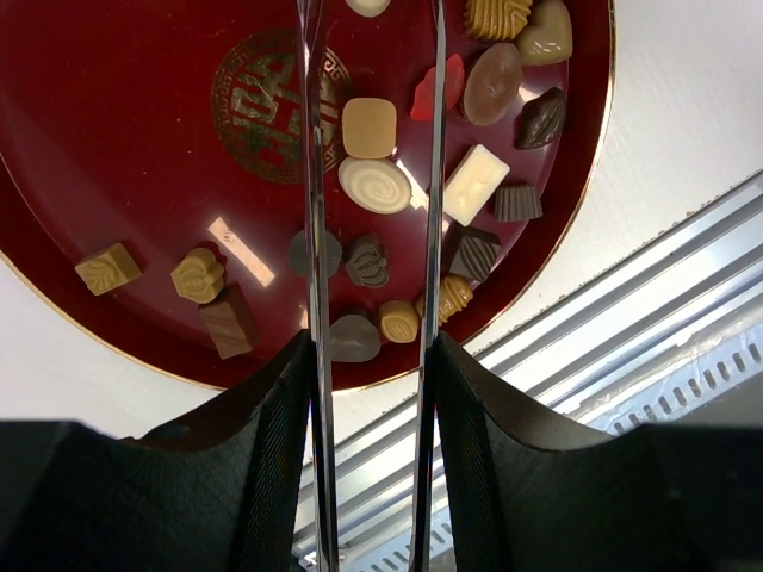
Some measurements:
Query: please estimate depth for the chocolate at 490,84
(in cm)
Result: around 21.2 cm
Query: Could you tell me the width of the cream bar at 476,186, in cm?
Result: around 2.2 cm
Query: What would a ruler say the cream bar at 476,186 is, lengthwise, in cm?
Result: around 3.6 cm
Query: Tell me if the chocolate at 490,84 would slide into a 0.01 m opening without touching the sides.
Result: no
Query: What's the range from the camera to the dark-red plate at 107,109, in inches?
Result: around 8.7 in
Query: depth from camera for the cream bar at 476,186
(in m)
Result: around 0.231 m
